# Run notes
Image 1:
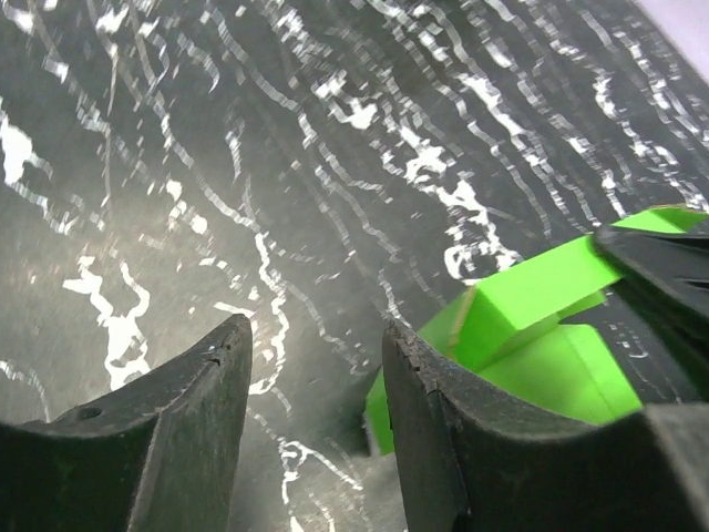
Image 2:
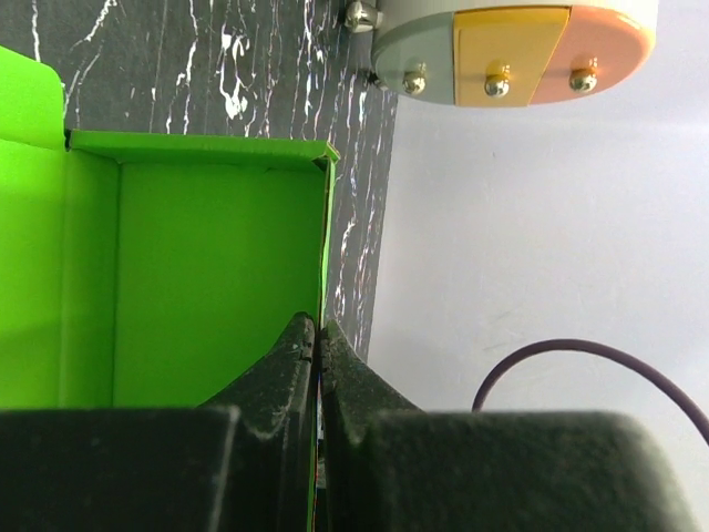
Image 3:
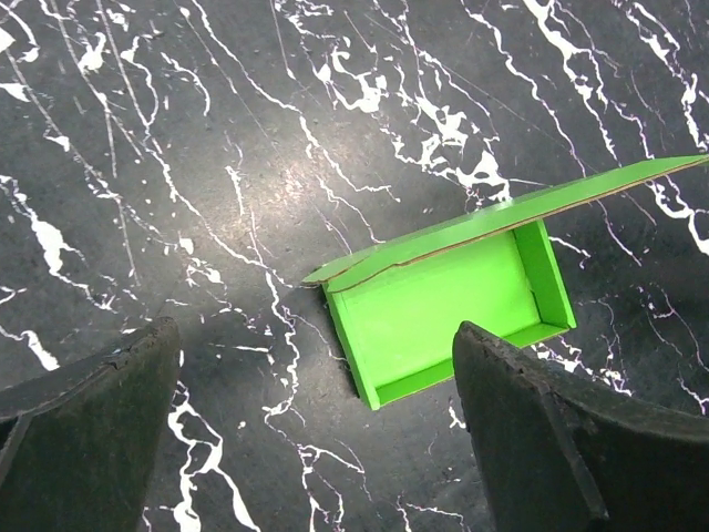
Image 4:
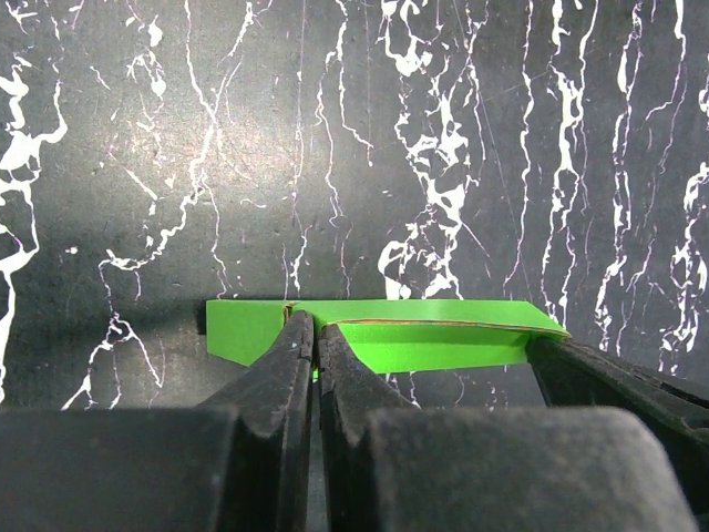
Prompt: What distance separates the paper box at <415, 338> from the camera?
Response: The camera is 18.1 centimeters from the paper box at <415, 338>.

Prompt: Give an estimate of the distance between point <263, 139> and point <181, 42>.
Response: Roughly 5.6 centimeters.

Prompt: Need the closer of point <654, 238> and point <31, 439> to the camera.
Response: Point <31, 439>.

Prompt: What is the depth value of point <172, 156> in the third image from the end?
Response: Depth: 15.0 centimeters.

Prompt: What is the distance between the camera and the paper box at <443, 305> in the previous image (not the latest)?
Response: Approximately 28.5 centimeters.

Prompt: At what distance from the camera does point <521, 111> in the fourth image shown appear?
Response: Roughly 31.0 centimeters from the viewpoint.

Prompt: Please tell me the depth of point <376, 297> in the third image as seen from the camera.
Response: Estimated at 27.5 centimeters.

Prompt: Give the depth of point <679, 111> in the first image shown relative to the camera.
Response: Roughly 53.3 centimeters.

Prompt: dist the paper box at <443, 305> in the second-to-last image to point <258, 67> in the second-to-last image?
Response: Approximately 17.2 centimeters.

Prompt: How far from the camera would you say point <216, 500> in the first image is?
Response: Maybe 10.1 centimeters.

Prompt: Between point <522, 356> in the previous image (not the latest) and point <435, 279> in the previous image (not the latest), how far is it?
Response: 17.5 centimeters

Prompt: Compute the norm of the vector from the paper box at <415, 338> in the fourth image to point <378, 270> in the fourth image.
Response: Close to 9.6 centimeters.

